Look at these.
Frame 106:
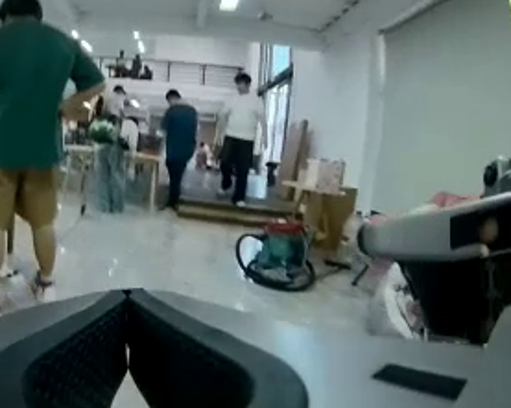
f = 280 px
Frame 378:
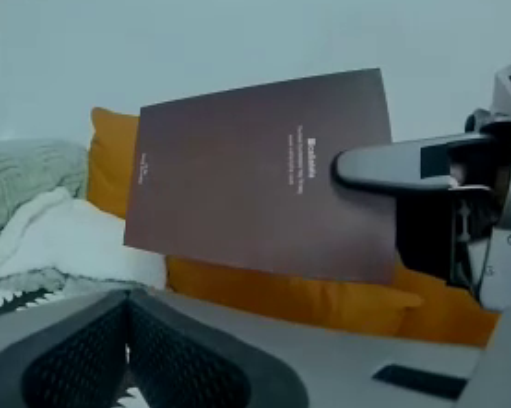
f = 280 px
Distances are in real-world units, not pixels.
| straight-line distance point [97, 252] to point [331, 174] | 1.2ft |
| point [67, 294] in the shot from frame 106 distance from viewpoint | 4.4ft |
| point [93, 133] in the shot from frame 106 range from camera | 8.3ft |
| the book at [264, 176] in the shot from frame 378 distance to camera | 0.8ft |
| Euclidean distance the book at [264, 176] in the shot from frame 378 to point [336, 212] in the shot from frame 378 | 0.2ft |
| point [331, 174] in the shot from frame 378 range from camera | 0.8ft |
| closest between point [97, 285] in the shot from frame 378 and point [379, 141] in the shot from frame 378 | point [379, 141] in the shot from frame 378 |
